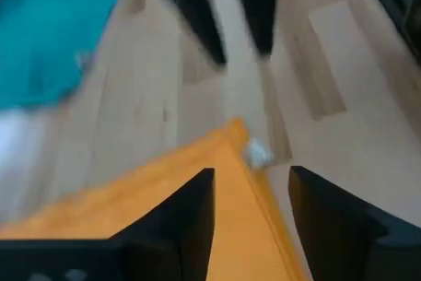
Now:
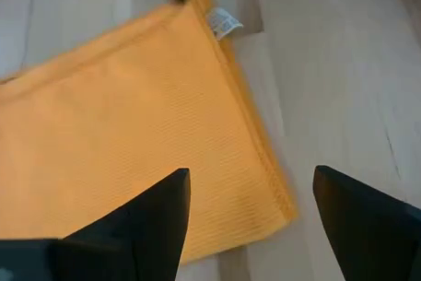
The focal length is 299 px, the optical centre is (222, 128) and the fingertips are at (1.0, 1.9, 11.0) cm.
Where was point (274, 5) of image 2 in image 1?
[301, 138]
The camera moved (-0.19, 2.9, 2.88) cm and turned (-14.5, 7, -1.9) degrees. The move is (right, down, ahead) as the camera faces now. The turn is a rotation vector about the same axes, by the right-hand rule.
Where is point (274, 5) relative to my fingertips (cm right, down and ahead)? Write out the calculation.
Same point in image 1: (301, 138)
Lens distortion: small
With the camera's turn undone = (301, 138) rotated by (14.5, -7, 1.9) degrees = (265, 64)
Disparity in y = 64 − 5 = 59 px
Pixels from centre = 64 − 128 = -64 px
Depth = (focal length × move down − pixels from centre × move ahead) / disparity = (299 × 2.9 − (-64) × 2.88) / 59 = (867.1 − (-184.32)) / 59 = 1051.42 / 59 = 17.8 cm
Right of the camera = (x − centre x) × depth / focal length = (274 − 222) × 17.8 / 299 = 3.1 cm
Down from the camera = (y − centre y) × depth / focal length = (5 − 128) × 17.8 / 299 = -7.3 cm
From the fingertips = (right, down, depth) − fingertips = (3.1, -7.3, 17.8) − (1.0, 1.9, 11.0) = (2.1, -9.2, 6.8) cm
If I closed now, would that point be between the fingertips? no
